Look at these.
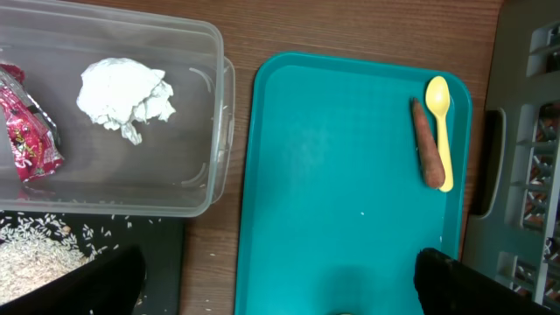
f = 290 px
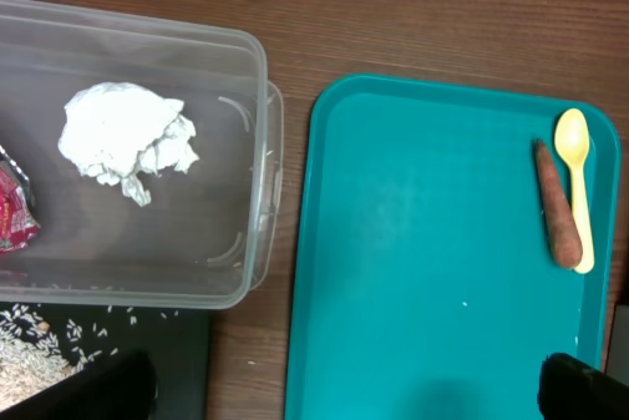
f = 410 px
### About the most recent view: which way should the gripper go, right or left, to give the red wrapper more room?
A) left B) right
B) right

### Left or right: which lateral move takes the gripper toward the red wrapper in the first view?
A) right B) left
B) left

